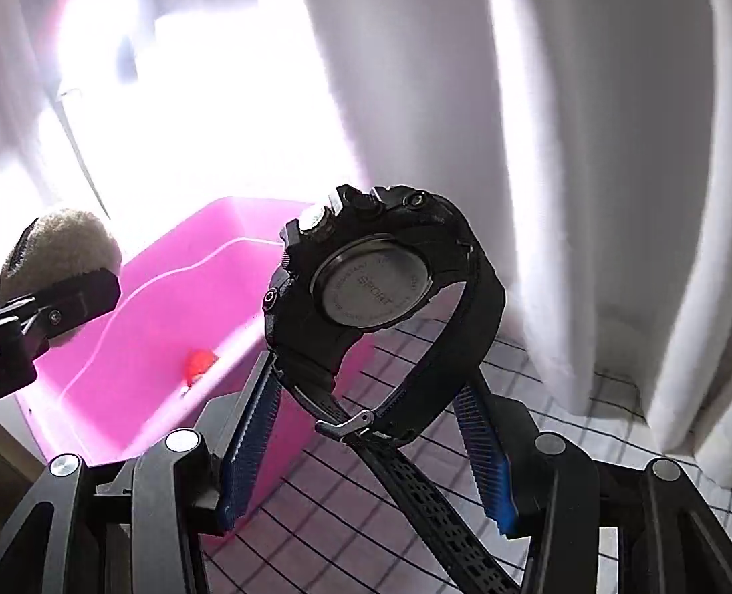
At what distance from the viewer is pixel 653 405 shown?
1.037 feet

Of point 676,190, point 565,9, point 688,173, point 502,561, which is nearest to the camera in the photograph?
point 565,9

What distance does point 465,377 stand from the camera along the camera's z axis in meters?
0.101

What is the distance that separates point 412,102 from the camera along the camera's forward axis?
0.349 meters

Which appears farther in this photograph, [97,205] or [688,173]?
[97,205]

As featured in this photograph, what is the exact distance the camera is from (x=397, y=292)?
0.405ft

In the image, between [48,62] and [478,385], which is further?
[48,62]

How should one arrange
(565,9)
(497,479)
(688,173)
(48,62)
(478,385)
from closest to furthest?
(497,479) → (478,385) → (565,9) → (688,173) → (48,62)

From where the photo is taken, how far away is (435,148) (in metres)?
0.375

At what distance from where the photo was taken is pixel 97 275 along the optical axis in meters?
0.143

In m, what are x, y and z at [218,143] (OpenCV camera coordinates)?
(-0.182, -0.187, 0.461)

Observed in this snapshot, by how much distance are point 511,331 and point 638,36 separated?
0.347 meters

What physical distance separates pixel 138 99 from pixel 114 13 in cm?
17.7

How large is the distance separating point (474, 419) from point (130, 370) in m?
0.456

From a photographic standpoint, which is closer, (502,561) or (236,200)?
(502,561)

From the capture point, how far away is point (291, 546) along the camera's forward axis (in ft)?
1.073

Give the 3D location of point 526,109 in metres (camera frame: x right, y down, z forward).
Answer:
(0.101, -0.116, 0.224)

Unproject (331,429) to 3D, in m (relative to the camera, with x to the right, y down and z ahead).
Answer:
(-0.009, 0.035, 0.106)

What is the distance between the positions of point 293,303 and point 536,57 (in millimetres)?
195

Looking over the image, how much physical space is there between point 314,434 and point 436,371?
14.02 inches

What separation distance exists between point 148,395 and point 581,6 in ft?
1.896

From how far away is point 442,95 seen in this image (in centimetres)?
33.1

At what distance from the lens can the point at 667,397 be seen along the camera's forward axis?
11.07 inches
